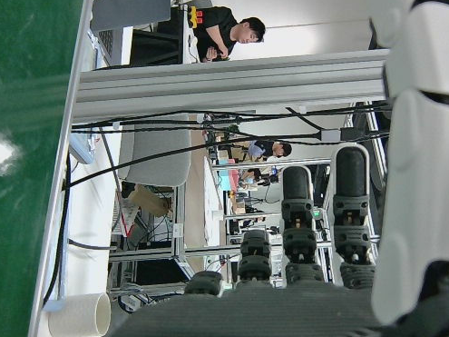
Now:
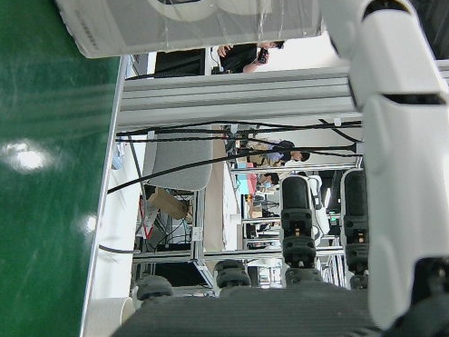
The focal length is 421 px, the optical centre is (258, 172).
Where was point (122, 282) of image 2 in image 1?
[97, 278]
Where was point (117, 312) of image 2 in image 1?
[91, 308]
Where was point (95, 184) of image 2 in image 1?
[49, 171]
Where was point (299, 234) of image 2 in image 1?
moved
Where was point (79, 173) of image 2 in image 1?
[29, 158]
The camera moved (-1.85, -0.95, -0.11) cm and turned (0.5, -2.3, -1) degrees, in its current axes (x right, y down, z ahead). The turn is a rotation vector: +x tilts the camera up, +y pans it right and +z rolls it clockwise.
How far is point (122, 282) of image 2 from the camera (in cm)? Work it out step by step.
Same point in image 1: (97, 278)
Lens distortion: small
With the camera's turn undone = (97, 278) rotated by (-0.5, 2.3, 1) degrees = (114, 278)
Parallax in x = 114 - 122 = -8 px, too small to triangulate
Depth by eye ≈ 109.8 cm
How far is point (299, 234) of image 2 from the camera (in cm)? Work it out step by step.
Same point in image 1: it moved, so can't triangulate
Depth by eye ≈ 26.1 cm
